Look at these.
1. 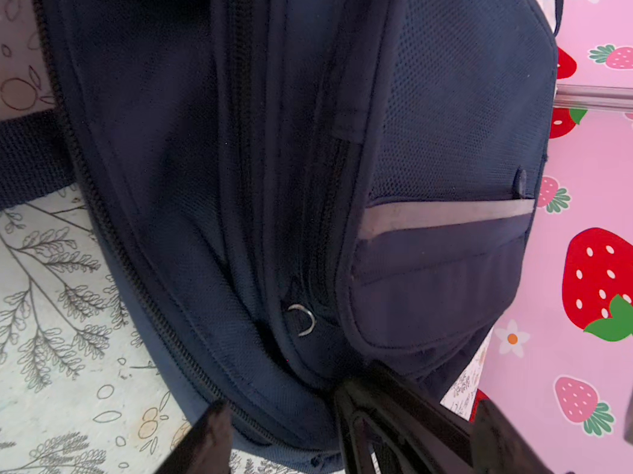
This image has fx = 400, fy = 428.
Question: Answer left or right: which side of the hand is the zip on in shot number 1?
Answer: left

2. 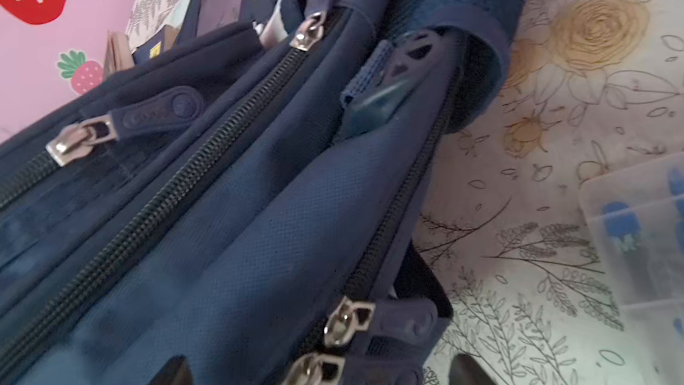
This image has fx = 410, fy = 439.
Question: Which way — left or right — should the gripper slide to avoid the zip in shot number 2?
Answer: right

